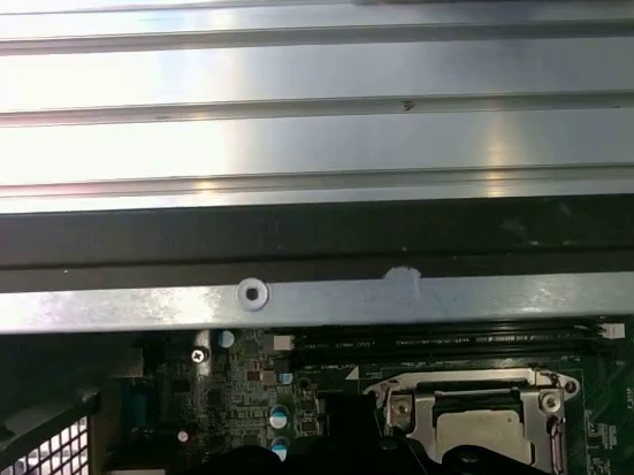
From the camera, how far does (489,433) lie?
206mm

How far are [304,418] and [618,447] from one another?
150mm

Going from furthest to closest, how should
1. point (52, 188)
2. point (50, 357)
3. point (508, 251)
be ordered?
point (52, 188) → point (50, 357) → point (508, 251)

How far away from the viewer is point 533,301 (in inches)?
2.73

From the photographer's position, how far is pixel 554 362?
0.705 feet

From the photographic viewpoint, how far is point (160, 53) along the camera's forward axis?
24.8 centimetres

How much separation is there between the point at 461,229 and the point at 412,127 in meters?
0.19

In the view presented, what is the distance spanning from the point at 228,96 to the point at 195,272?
0.651 feet

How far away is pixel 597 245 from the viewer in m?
0.07

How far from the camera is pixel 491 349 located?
0.21 m

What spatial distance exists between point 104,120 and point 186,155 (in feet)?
0.16

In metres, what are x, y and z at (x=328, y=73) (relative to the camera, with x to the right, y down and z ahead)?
(0.006, -0.090, 0.249)

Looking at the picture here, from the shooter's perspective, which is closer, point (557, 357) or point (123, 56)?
point (557, 357)

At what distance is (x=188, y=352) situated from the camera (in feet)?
0.71

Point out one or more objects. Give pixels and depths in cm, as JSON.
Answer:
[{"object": "ribbed table", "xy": [322, 73], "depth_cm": 24.9}]

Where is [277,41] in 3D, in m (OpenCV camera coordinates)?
(-0.021, -0.107, 0.249)

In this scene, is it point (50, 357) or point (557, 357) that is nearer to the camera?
point (50, 357)

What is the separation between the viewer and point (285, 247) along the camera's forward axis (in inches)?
2.70
